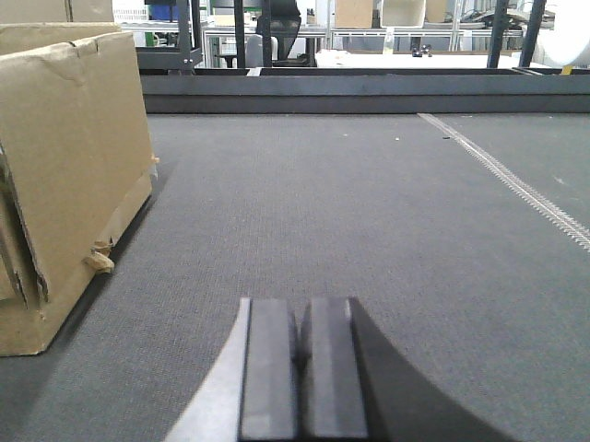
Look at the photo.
farther from lens, the surface at (x=525, y=342) or the surface at (x=396, y=289): The surface at (x=396, y=289).
lens-to-carton @ (x=68, y=176) distance: 33.3 cm.
sensor-to-surface at (x=333, y=359) distance: 8.6 cm.
estimated depth of the surface at (x=215, y=143): 75.7 cm.
measured distance the surface at (x=215, y=143) to the carton @ (x=68, y=176): 43.4 cm.
deeper object, the surface at (x=383, y=402) vs the surface at (x=108, y=190): The surface at (x=108, y=190).
the surface at (x=553, y=325) observed depth: 34.3 cm.
spatial distance the surface at (x=108, y=190) to the surface at (x=383, y=402): 38.9 cm.
